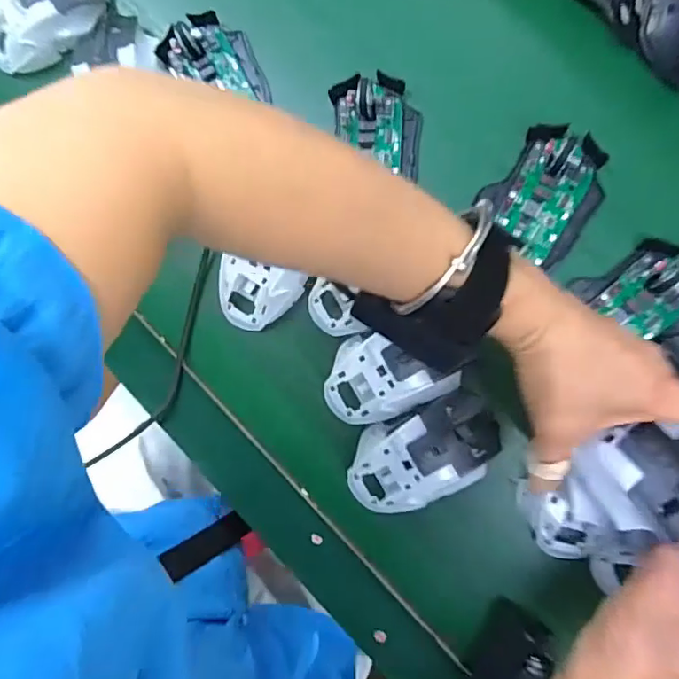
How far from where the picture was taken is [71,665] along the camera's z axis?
0.11 meters

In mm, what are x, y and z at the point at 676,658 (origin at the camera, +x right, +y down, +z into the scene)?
(184, 174, 298)

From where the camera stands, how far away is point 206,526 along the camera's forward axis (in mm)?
449

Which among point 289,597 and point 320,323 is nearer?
point 320,323

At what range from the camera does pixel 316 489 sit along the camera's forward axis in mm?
431

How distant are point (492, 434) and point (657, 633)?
14.6cm

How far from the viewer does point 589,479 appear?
1.034ft

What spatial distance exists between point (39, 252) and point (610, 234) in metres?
0.36

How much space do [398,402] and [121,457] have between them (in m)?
0.25

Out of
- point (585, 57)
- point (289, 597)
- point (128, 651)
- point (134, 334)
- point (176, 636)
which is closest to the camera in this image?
point (128, 651)

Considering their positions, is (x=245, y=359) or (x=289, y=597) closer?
(x=245, y=359)

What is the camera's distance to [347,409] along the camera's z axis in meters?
0.41

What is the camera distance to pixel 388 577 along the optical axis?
41.9 centimetres

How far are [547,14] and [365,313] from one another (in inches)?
10.71

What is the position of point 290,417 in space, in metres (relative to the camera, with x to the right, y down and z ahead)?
(-0.039, 0.063, 0.436)

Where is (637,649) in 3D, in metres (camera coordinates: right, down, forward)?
(0.169, 0.175, 0.308)

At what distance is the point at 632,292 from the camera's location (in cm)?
37.7

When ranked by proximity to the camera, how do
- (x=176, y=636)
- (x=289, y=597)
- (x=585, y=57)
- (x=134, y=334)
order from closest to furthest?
(x=176, y=636) < (x=585, y=57) < (x=134, y=334) < (x=289, y=597)

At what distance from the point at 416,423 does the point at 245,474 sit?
154 mm

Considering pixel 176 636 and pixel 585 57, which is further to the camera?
pixel 585 57

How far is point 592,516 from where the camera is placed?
32.9cm

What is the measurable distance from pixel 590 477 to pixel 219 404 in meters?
0.28

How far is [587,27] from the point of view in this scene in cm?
38.3
